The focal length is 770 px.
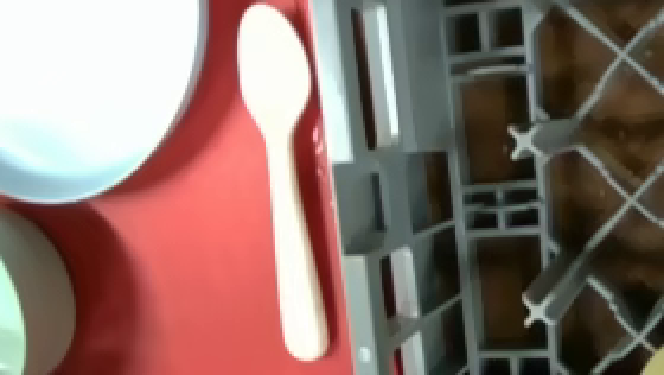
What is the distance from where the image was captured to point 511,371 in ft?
1.03

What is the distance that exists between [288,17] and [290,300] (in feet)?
0.41

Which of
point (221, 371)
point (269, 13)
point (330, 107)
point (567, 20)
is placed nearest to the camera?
point (330, 107)

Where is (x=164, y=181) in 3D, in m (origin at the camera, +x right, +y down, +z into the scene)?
(-0.078, -0.002, 0.395)

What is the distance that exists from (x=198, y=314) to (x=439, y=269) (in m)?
0.14

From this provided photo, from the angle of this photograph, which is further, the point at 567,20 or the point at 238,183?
the point at 238,183

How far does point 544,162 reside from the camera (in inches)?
11.89

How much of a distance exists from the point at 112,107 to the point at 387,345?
0.683 ft

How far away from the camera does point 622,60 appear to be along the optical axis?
281mm

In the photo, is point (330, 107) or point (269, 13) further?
point (269, 13)

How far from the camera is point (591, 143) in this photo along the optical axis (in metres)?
0.30

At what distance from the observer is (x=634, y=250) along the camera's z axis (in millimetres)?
298

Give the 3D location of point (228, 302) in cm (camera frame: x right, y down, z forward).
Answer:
(-4.8, 5.6, 38.8)

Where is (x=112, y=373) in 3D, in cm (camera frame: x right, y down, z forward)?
(-11.3, 9.9, 42.6)

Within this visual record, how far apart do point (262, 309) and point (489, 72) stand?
6.25 inches

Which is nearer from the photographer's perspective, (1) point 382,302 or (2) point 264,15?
(1) point 382,302

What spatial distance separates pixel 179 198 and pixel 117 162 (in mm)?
33

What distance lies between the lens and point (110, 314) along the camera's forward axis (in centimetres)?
42.1

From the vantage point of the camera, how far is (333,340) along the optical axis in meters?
0.36

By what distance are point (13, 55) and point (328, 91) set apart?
0.778 ft

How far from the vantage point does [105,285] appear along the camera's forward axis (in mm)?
420

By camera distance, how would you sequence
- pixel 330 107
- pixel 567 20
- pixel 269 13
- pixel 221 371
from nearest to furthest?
pixel 330 107, pixel 567 20, pixel 269 13, pixel 221 371

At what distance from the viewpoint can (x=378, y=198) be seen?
0.27 m
